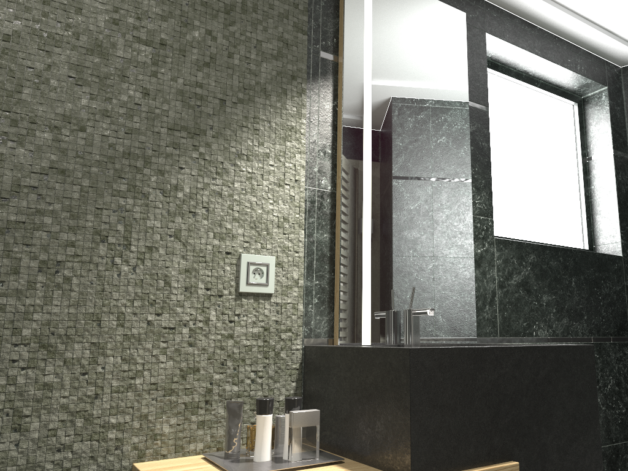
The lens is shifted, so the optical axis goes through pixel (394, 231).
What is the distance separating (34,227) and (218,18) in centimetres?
93

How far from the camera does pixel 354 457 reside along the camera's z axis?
1.55 m

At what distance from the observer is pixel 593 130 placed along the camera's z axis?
3398mm

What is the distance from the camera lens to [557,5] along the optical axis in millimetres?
2869

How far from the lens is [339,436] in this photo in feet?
5.34

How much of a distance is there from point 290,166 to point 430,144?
2.19 ft

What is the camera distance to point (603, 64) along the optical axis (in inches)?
133

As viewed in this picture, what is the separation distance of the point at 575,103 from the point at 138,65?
266 cm

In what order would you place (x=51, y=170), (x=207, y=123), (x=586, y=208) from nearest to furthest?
1. (x=51, y=170)
2. (x=207, y=123)
3. (x=586, y=208)

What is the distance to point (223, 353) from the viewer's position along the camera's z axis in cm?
172

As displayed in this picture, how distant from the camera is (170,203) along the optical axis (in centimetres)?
170

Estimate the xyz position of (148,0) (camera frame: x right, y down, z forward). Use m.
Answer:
(-0.81, -0.76, 1.76)

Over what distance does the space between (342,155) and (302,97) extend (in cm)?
27

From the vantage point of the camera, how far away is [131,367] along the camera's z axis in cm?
156

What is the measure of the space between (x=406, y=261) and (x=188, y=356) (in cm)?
89

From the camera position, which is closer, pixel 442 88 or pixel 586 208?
pixel 442 88

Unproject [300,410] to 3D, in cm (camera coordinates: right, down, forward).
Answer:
(-28, 53, 158)

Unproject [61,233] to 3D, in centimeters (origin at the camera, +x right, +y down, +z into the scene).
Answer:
(-94, 1, 151)

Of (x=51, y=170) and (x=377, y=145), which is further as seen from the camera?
(x=377, y=145)

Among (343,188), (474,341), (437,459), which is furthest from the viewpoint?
(474,341)

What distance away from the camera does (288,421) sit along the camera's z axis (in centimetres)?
157

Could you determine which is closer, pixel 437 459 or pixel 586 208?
pixel 437 459

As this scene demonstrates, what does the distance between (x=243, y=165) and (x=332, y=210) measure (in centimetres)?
37
